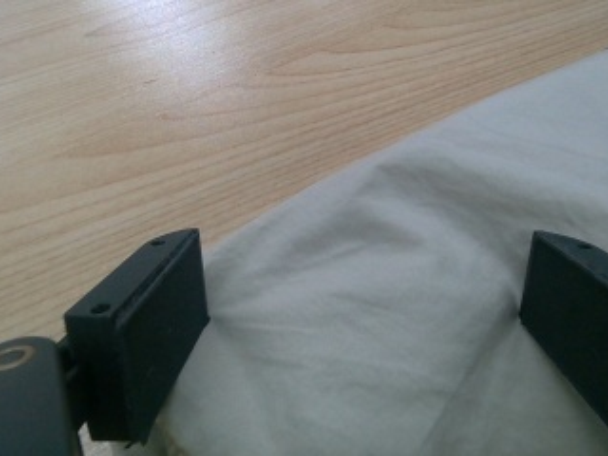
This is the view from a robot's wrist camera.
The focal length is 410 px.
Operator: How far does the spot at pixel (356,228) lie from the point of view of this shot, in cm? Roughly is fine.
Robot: 10 centimeters.
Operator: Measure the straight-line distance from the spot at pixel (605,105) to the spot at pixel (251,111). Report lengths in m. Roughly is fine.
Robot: 0.12 meters.
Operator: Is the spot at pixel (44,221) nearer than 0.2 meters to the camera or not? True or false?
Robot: True.
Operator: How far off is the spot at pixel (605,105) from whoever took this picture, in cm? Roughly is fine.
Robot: 13 centimeters.
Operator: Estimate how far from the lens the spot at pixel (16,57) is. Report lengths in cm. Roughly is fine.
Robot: 16 centimeters.
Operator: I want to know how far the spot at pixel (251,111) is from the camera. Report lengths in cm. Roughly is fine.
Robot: 14 centimeters.
